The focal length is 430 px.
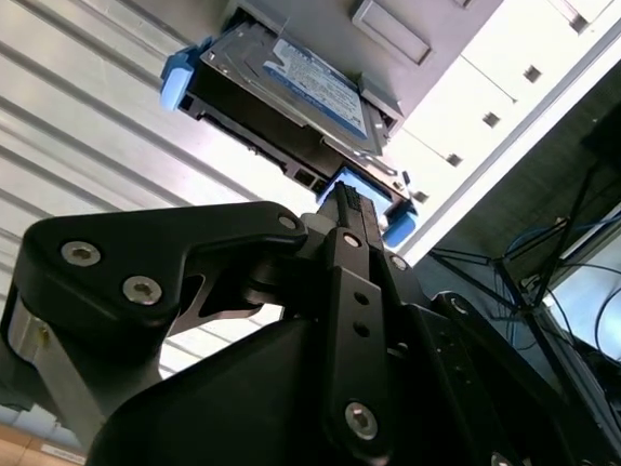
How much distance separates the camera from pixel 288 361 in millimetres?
78

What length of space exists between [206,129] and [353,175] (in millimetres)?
192

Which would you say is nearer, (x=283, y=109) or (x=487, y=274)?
(x=283, y=109)

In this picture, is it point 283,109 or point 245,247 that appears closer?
point 245,247

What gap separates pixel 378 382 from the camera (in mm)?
72

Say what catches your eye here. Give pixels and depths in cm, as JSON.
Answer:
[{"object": "disk", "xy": [296, 85], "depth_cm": 19.7}]

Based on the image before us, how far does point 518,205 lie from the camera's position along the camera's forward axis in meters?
1.247

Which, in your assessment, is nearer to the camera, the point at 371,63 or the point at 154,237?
the point at 154,237

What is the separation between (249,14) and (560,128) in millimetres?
1132

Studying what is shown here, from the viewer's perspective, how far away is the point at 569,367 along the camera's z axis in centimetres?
106.5

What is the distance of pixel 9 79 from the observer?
12.29 inches

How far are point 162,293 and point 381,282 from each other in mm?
60

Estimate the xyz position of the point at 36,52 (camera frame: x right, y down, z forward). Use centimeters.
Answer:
(-19.2, -12.7, 30.2)

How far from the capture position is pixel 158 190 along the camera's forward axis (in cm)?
35.7

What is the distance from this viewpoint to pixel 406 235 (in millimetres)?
180

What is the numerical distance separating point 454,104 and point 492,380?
25.7cm

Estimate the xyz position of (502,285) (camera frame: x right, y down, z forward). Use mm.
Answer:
(600, 166, 1322)

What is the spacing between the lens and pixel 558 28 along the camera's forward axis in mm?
284
